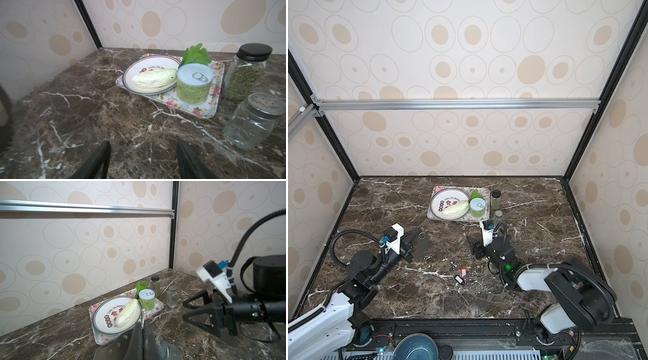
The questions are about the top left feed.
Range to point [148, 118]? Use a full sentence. Seen from the camera, point [148, 118] lies at a depth of 9.6 in.
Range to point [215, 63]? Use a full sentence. Seen from the camera, point [215, 63] lies at a depth of 12.5 in.
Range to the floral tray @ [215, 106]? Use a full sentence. Seen from the camera, the floral tray @ [215, 106] lies at a depth of 8.3 in.
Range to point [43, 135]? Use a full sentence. Seen from the camera, point [43, 135] lies at a depth of 10.7 in.
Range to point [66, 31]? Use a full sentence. Seen from the camera, point [66, 31] lies at a depth of 22.9 in.
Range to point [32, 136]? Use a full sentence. Seen from the camera, point [32, 136] lies at a depth of 10.9 in.
